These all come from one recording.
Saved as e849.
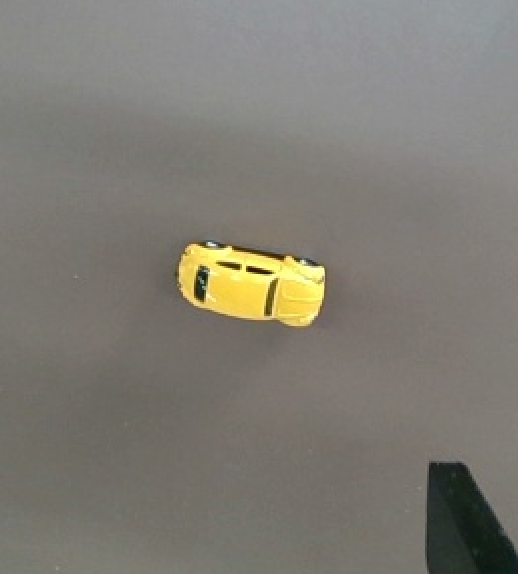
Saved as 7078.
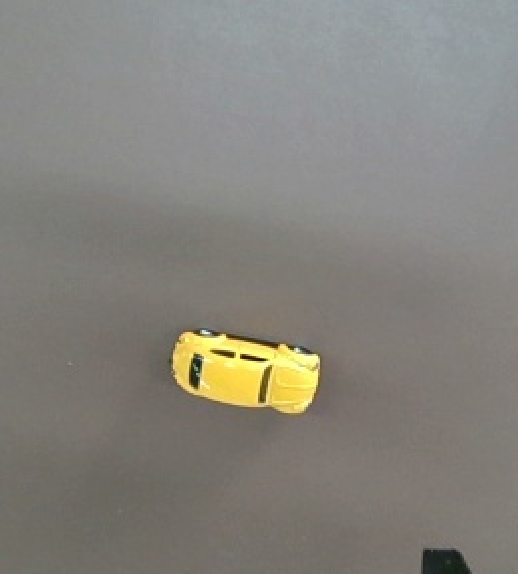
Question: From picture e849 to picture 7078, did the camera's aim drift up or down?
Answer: up

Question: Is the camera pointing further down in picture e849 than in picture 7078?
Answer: yes

